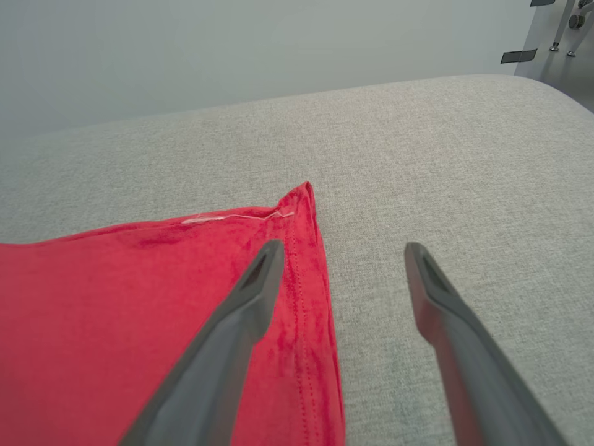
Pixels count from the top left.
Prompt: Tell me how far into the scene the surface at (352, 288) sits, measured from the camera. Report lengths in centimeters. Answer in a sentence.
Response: The range from the camera to the surface at (352, 288) is 17.0cm.

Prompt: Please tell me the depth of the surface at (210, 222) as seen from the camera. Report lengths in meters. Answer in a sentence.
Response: In this image, the depth of the surface at (210, 222) is roughly 0.214m.

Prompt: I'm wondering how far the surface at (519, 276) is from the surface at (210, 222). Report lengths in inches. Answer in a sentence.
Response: The 3D distance between the surface at (210, 222) and the surface at (519, 276) comes to 7.7in.

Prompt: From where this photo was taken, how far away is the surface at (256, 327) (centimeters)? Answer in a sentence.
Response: Looking through the camera, the surface at (256, 327) is about 8.2cm away.

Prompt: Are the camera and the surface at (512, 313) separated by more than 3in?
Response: yes

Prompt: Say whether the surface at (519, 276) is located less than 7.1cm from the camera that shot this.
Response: no

